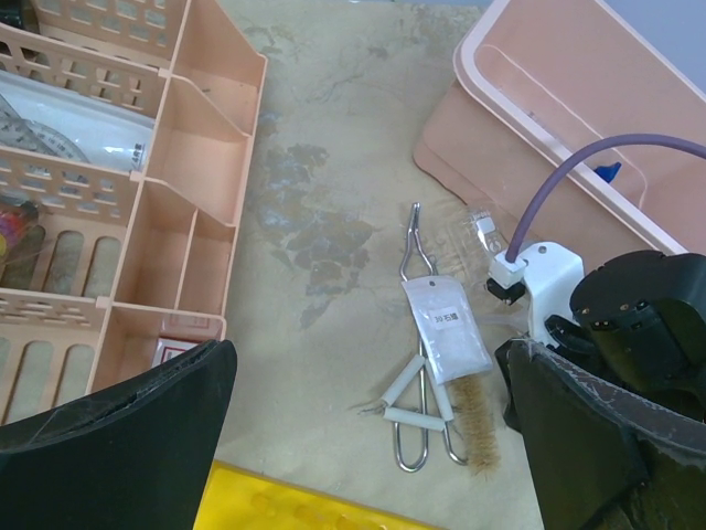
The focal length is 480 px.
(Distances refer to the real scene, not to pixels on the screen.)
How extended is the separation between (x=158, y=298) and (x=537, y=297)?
268mm

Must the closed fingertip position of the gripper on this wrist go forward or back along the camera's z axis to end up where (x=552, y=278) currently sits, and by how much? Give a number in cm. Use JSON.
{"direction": "forward", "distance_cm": 15.9}

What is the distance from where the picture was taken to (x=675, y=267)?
0.216 metres

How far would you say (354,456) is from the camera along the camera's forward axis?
372mm

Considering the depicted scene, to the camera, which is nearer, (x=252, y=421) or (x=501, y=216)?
(x=252, y=421)

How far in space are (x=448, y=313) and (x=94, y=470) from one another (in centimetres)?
36.1

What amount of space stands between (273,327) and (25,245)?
174mm

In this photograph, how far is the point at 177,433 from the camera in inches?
4.40

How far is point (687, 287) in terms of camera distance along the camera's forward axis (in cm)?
20.4

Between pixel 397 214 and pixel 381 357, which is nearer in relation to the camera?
pixel 381 357

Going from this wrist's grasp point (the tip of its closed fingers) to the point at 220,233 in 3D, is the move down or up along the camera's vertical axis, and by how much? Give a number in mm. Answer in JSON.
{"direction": "up", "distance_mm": 50}

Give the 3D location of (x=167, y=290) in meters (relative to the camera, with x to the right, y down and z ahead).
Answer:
(-0.135, 0.019, 0.359)

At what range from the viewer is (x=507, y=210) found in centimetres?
44.7

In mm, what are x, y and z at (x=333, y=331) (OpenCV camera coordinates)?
(-15, 56, 400)

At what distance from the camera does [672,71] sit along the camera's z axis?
1.449 ft

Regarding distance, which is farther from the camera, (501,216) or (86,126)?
(501,216)

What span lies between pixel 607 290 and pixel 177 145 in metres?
0.322

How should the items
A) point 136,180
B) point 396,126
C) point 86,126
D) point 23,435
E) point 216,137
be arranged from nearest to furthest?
point 23,435
point 136,180
point 86,126
point 216,137
point 396,126

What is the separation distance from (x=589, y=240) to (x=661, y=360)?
0.208m

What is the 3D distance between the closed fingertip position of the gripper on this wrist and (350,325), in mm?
259

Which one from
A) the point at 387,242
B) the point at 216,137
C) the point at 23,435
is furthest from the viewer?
the point at 387,242

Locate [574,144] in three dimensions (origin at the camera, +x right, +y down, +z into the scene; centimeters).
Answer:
(26.6, -14.5, 54.7)

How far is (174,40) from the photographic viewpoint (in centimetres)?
40.1

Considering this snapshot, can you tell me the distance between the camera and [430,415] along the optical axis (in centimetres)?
39.0

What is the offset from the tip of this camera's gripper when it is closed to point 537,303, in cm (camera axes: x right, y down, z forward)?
(11.9, -0.1, 16.2)

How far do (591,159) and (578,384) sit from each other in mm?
527

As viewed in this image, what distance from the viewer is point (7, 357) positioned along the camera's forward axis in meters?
0.323
